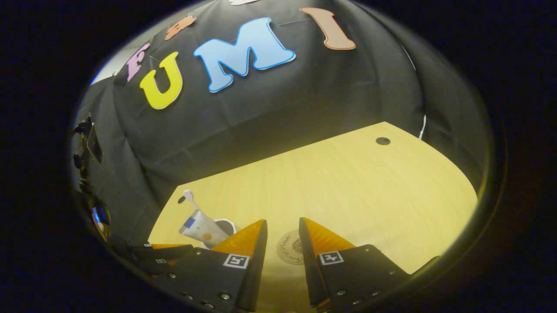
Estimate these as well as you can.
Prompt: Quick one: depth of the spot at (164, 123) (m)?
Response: 0.530 m

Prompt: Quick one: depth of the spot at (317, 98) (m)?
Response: 0.430 m

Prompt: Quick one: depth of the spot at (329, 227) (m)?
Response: 0.227 m

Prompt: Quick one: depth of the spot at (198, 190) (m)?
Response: 0.617 m

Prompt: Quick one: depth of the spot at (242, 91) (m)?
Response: 0.435 m

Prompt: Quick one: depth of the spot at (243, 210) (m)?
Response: 0.376 m

